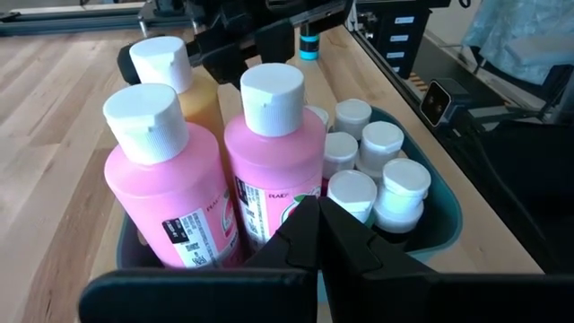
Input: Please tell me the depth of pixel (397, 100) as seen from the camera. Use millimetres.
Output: It's 404 mm away.
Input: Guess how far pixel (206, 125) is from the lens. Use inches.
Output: The depth is 5.8 in.
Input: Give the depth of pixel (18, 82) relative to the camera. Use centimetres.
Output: Approximately 45.6 cm.
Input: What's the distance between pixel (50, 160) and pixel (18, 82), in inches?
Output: Estimated: 9.4 in.
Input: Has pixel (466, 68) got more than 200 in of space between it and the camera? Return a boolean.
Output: False
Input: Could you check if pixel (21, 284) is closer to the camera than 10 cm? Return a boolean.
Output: False
